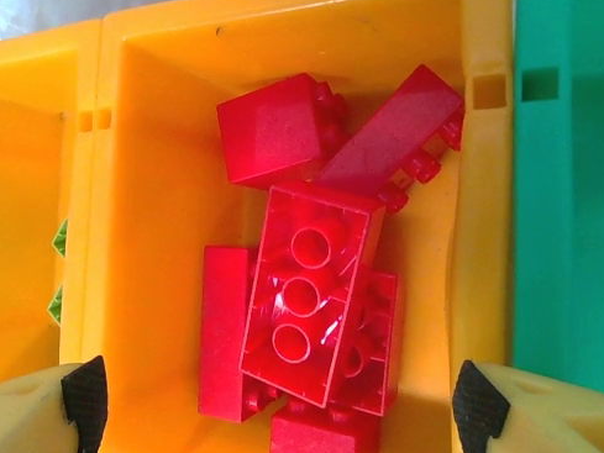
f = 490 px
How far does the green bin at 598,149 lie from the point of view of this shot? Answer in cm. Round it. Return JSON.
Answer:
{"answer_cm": 16}
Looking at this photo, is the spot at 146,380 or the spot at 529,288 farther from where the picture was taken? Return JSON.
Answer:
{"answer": "spot at 146,380"}
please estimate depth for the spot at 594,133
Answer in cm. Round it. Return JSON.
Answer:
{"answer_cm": 16}
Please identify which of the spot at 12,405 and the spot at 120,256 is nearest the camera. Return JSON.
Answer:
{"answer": "spot at 12,405"}
